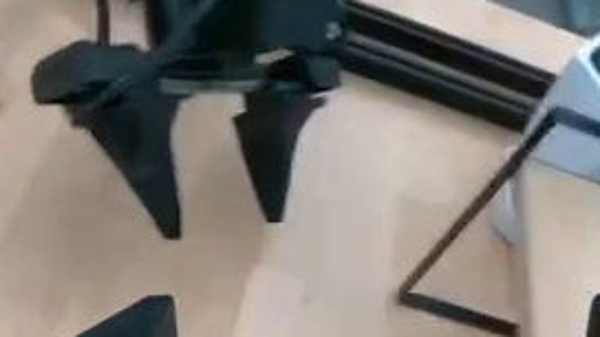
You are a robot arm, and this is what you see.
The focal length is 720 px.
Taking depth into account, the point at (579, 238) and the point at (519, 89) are 0.319m apart.
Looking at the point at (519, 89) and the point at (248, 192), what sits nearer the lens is the point at (248, 192).
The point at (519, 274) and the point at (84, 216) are 0.254m apart.
